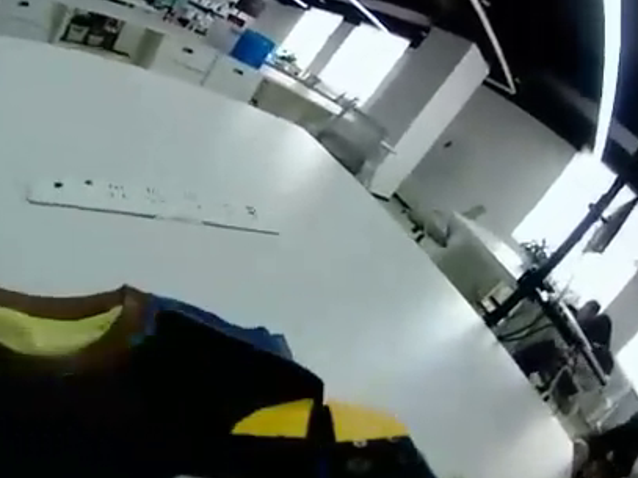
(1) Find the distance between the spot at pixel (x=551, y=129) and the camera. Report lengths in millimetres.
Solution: The spot at pixel (x=551, y=129) sits about 3948 millimetres away.
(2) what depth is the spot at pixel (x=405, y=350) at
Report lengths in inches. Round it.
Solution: 14 inches or so.
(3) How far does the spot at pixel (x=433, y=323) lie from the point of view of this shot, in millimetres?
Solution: The depth is 470 millimetres.
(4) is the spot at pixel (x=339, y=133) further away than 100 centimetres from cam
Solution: Yes
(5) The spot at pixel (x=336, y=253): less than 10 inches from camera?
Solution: No
